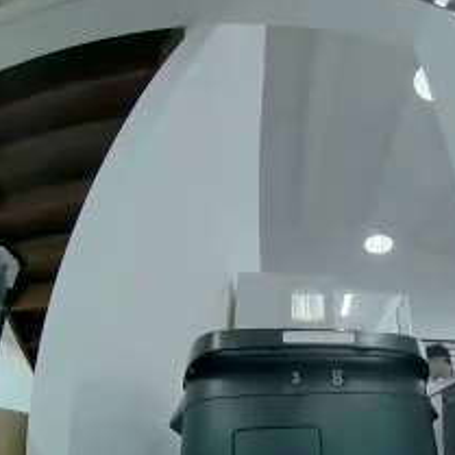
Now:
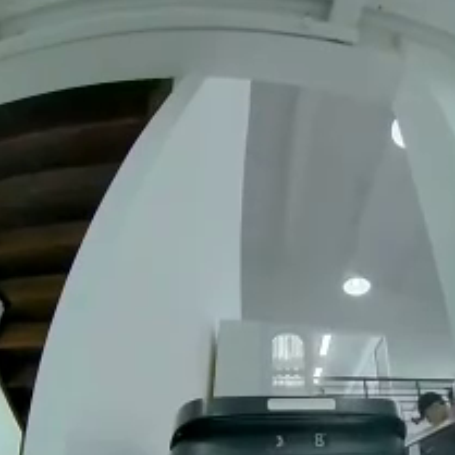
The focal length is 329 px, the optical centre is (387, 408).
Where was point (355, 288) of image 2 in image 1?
[378, 245]
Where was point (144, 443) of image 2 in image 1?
[159, 393]
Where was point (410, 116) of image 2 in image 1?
[437, 60]
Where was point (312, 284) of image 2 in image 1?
[332, 240]
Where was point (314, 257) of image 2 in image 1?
[335, 213]
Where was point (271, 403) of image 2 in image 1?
[286, 336]
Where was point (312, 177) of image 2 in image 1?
[332, 131]
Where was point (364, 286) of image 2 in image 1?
[387, 243]
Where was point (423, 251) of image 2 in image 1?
[448, 207]
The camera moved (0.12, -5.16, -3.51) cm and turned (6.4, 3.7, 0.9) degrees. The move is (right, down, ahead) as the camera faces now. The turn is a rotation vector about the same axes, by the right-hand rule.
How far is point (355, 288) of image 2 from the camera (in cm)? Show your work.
Same point in image 1: (378, 245)
Lens distortion: too large to triangulate
Depth by eye ~ 566.3 cm
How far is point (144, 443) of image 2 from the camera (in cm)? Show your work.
Same point in image 1: (159, 393)
Lens distortion: too large to triangulate
Depth by eye ~ 74.2 cm
